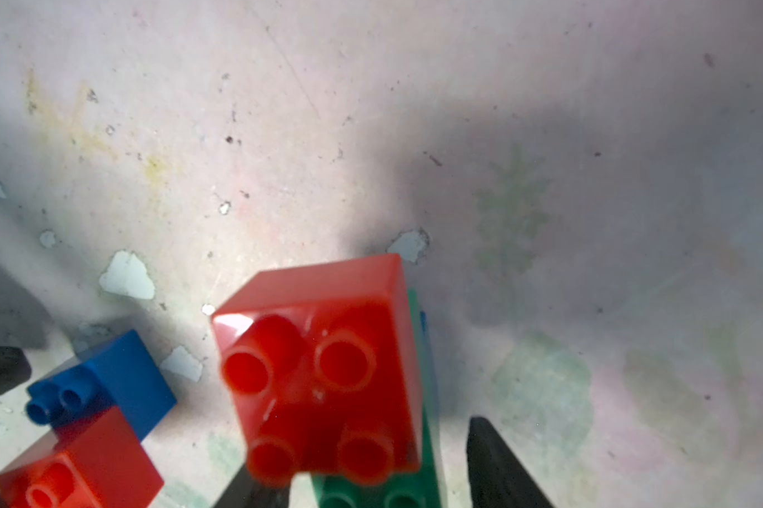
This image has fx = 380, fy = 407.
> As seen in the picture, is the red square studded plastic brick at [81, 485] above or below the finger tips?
The red square studded plastic brick at [81, 485] appears below the finger tips in the picture.
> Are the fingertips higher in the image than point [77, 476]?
Yes.
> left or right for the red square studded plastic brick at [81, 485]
Looks like left.
